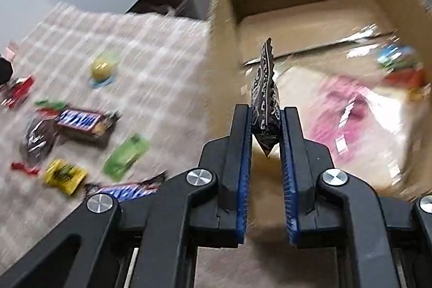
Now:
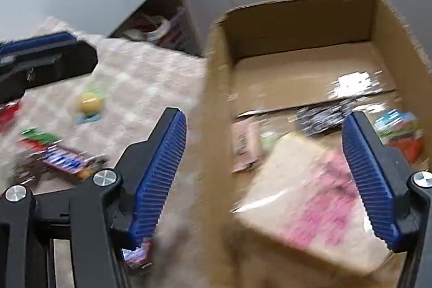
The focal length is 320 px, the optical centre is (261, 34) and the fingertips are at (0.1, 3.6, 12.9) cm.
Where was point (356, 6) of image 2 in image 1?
out of view
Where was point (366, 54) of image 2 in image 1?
[364, 4]
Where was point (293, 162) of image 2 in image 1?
[297, 91]
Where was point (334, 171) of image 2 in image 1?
[337, 94]
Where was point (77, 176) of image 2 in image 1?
[91, 133]
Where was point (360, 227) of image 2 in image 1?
[371, 144]
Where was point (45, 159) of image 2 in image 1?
[58, 122]
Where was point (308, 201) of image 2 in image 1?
[314, 122]
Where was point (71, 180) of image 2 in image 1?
[85, 140]
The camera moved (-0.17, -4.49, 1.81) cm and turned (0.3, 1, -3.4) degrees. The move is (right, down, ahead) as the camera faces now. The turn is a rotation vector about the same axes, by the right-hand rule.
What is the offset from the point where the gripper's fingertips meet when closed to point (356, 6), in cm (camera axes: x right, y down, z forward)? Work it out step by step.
Match in image 1: out of view, so can't triangulate
Depth ≈ 31.0 cm
Right of the camera ≈ 9.4 cm
Down from the camera ≈ -2.7 cm
Offset = (right, down, depth) − fingertips = (9.4, -2.7, 31.0) − (0.1, 3.6, 12.9) = (9.3, -6.3, 18.1) cm
Between the fingers? no
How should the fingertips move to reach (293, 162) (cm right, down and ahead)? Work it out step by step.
Match in image 1: (297, 91)
Lens distortion: too large to triangulate
Depth ≈ 20.4 cm
Right of the camera ≈ 2.2 cm
Down from the camera ≈ 8.7 cm
Offset = (right, down, depth) − fingertips = (2.2, 8.7, 20.4) − (0.1, 3.6, 12.9) = (2.1, 5.1, 7.5) cm
Between the fingers? no
